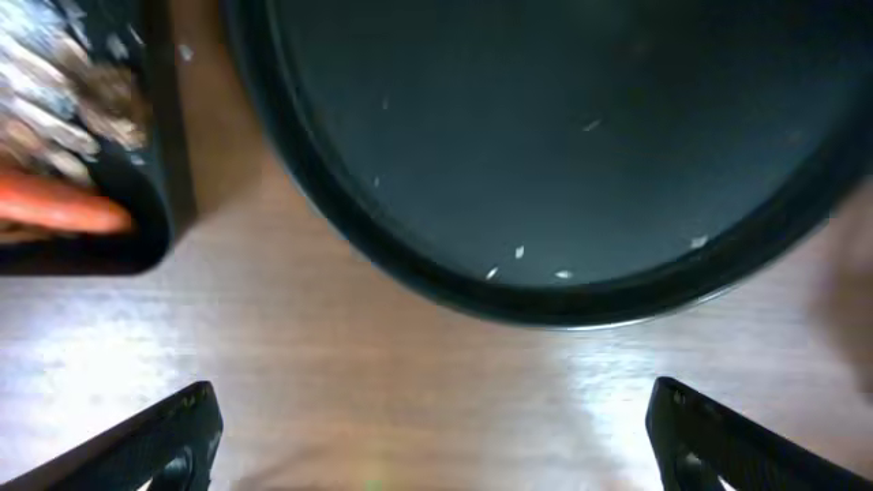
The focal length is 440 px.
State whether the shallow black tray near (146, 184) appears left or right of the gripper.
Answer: left
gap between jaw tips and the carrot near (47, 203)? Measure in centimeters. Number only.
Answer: 23.0
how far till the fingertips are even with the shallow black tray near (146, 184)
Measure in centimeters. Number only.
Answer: 15.5
